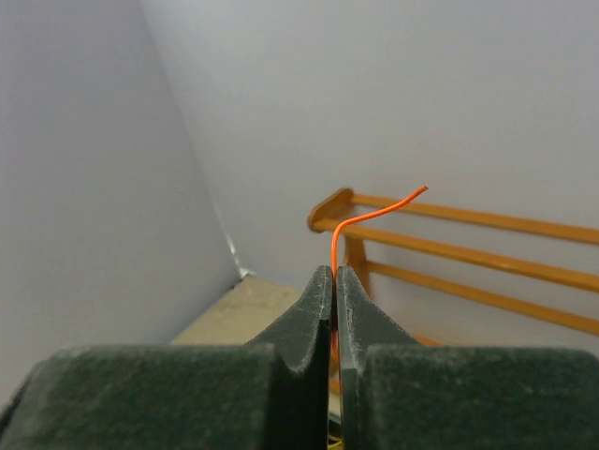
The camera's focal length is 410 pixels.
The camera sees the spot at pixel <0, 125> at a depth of 69 centimetres.
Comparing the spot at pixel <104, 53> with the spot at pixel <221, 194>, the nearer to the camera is the spot at pixel <104, 53>.
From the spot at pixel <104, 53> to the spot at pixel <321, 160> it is 46 centimetres.
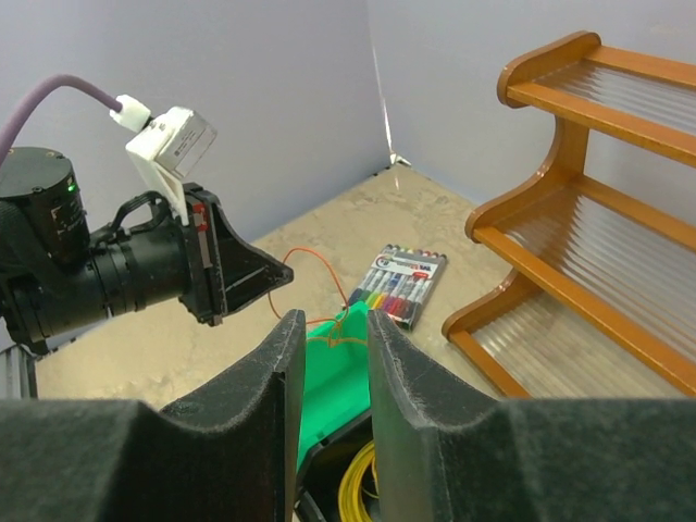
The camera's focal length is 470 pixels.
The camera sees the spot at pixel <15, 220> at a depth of 25 centimetres.
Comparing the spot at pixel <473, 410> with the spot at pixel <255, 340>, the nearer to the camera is the spot at pixel <473, 410>.
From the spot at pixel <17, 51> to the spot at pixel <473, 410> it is 71 centimetres.
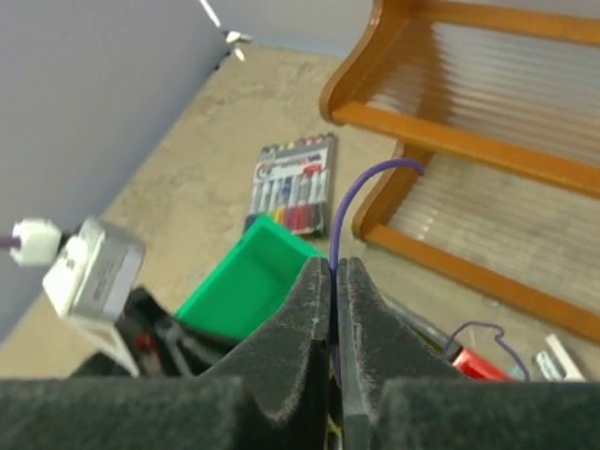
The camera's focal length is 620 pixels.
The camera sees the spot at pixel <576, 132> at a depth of 44 centimetres.
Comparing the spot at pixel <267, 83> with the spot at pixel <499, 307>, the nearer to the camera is the spot at pixel <499, 307>.
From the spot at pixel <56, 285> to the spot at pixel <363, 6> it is 52 centimetres.
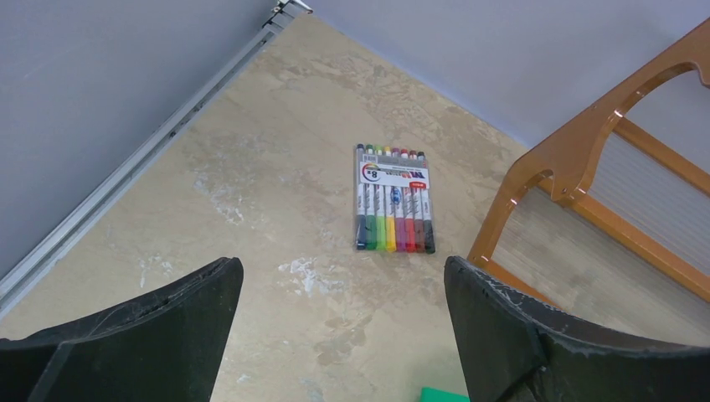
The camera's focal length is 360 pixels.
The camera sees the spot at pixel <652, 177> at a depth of 39 centimetres.
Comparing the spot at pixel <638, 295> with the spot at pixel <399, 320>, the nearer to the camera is the spot at pixel <399, 320>.
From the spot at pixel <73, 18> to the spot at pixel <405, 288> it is 40 centimetres.
